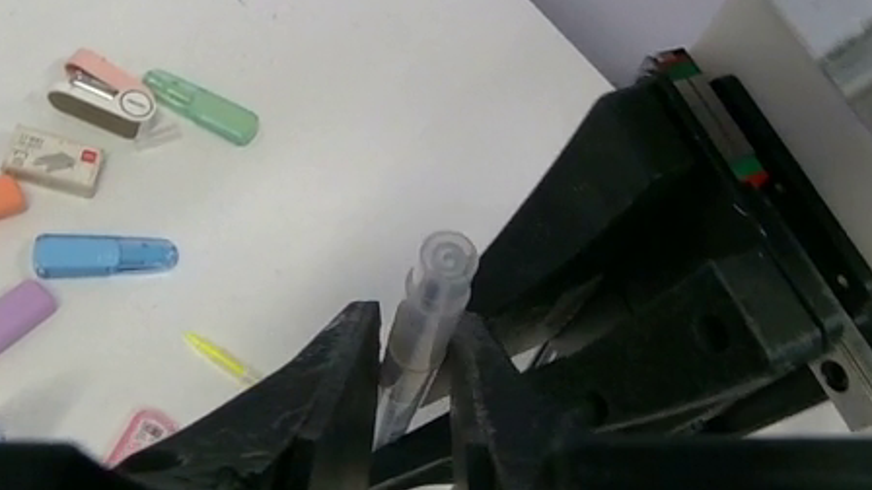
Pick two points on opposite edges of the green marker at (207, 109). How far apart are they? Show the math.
Physical size ~ 8.6 cm
Opposite edges: (144, 77), (255, 133)
Size in pixels = sqrt((255 - 144)**2 + (133 - 77)**2) = 124 px
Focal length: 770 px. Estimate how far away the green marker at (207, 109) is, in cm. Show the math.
Depth = focal length * physical size / size in pixels = 770 * 8.6 / 124 = 53.4 cm
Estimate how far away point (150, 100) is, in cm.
51.6
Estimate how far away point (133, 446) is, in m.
0.448
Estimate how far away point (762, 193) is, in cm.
13.8
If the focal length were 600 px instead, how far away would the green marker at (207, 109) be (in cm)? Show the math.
Depth = focal length * physical size / size in pixels = 600 * 8.6 / 124 = 41.6 cm
